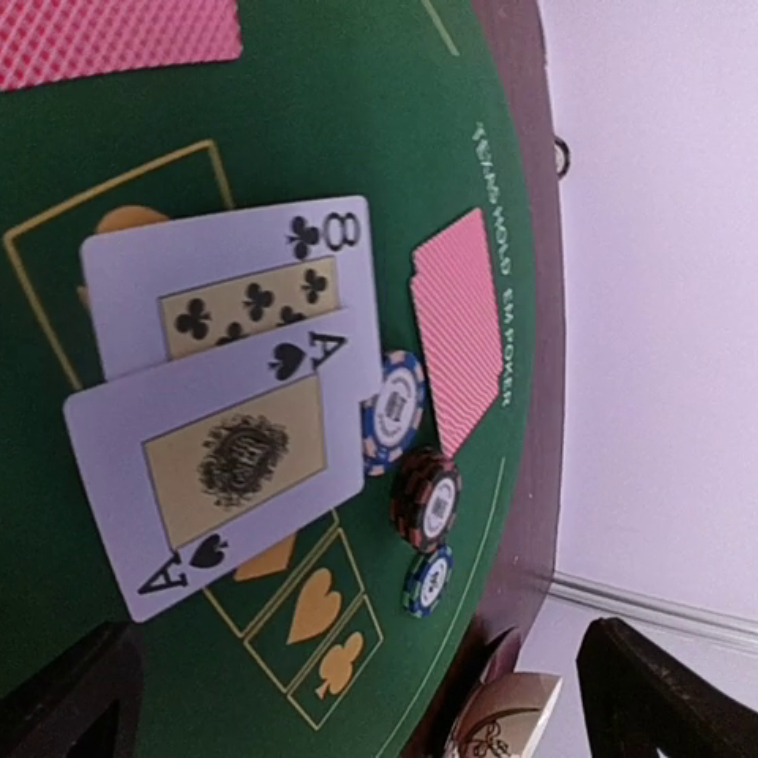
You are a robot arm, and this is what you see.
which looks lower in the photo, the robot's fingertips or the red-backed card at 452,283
The robot's fingertips are lower in the photo.

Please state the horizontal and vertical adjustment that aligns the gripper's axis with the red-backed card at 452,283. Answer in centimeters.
Shift 4.0 cm to the right and 3.3 cm up.

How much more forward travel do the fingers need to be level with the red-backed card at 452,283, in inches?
6.3 in ahead.

